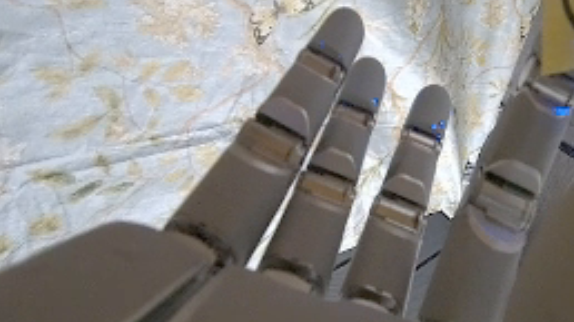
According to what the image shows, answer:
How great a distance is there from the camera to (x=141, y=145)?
0.641 m

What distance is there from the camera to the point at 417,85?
819 millimetres

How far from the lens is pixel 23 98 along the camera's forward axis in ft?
1.750

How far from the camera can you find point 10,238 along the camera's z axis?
62.6cm

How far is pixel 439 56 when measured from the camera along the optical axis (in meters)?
0.831

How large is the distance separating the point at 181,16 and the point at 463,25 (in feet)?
1.807

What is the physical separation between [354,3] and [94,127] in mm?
335

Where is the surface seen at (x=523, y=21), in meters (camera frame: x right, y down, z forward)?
(0.508, -0.280, 0.991)

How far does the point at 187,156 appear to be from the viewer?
688 millimetres

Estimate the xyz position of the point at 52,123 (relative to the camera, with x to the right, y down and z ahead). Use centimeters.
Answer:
(-22.4, -3.3, 56.6)

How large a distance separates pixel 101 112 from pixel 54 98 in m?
0.047

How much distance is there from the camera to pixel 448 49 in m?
0.855

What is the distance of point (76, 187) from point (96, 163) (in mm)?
35

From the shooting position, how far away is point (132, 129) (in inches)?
24.50

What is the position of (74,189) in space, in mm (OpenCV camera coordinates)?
(-229, 33, 629)

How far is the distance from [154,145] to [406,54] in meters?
0.380

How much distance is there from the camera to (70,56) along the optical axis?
0.530 m

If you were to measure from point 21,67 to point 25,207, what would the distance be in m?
0.163
